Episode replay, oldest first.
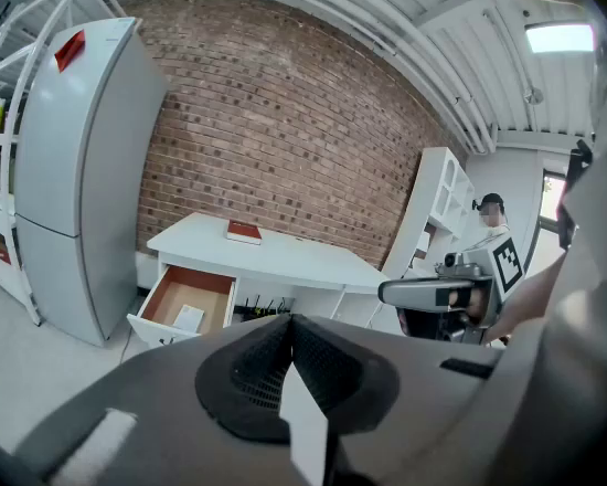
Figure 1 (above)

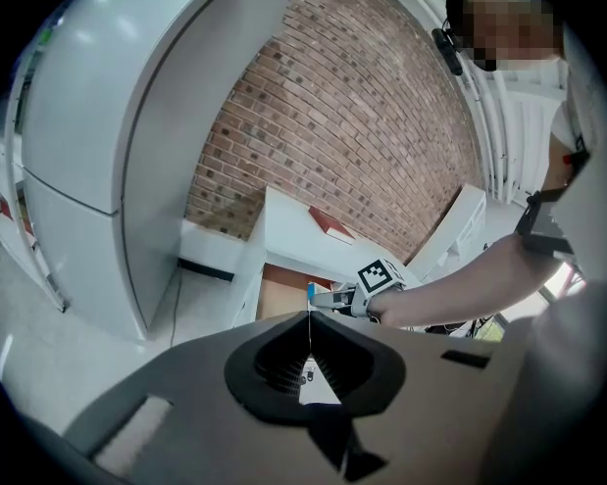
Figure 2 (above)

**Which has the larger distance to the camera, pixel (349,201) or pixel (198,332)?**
Pixel (349,201)

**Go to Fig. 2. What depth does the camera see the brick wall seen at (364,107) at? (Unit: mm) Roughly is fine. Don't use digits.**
Six hundred sixty-six millimetres

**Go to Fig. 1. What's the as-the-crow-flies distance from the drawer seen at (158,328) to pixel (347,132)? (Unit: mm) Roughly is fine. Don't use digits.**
One thousand five hundred sixty-six millimetres

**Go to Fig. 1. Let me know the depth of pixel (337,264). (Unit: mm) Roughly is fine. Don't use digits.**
Nine hundred seventy-five millimetres

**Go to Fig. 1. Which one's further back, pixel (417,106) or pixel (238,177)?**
Pixel (417,106)

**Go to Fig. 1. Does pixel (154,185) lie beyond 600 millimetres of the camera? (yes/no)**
Yes

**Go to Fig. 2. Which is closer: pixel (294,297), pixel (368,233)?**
Pixel (294,297)

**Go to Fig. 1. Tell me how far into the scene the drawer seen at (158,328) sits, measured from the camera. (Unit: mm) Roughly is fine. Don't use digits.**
Three hundred seventy-four millimetres

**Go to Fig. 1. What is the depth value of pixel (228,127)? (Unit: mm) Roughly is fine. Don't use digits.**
Eight hundred seventy-three millimetres

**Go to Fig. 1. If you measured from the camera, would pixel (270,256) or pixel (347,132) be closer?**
Pixel (270,256)

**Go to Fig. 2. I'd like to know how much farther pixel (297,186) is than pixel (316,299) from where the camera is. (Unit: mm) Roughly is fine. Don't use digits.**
Five hundred fifty-seven millimetres

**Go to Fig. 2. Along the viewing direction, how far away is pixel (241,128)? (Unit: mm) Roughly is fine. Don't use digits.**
Six hundred nineteen millimetres

